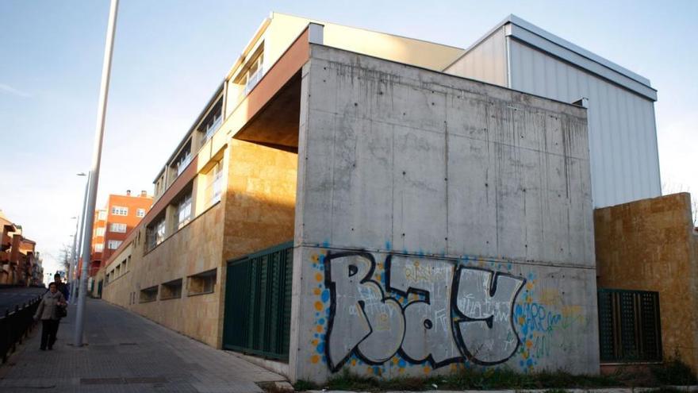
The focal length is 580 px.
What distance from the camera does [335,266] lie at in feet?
35.4

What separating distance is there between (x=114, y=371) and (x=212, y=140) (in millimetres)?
10079

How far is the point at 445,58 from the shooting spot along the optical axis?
21.4 meters

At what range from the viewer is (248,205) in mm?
16703

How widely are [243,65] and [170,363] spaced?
10051mm

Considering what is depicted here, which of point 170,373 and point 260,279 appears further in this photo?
point 260,279

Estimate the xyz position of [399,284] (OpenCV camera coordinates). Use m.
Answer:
(0.98, 1.72, 11.27)

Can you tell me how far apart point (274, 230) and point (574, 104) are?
8.92 metres

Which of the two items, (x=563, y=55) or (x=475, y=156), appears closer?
(x=475, y=156)

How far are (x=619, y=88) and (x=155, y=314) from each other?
2174 centimetres

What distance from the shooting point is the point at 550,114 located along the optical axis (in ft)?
46.9

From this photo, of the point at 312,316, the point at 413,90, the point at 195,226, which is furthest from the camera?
the point at 195,226

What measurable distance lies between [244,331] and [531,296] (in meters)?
6.87

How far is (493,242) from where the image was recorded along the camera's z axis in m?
12.6

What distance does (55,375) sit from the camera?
10328 mm

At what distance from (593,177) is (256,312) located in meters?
10.5

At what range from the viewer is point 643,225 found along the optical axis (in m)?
14.4

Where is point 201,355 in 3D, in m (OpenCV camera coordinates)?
(-3.65, 3.91, 14.26)

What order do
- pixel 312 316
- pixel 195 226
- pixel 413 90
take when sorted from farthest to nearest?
pixel 195 226 > pixel 413 90 > pixel 312 316

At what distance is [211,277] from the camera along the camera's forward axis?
19641 mm

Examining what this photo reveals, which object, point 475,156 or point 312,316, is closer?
point 312,316

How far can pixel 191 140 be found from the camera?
1008 inches

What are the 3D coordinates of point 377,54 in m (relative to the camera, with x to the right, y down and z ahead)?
(0.97, -4.75, 19.33)
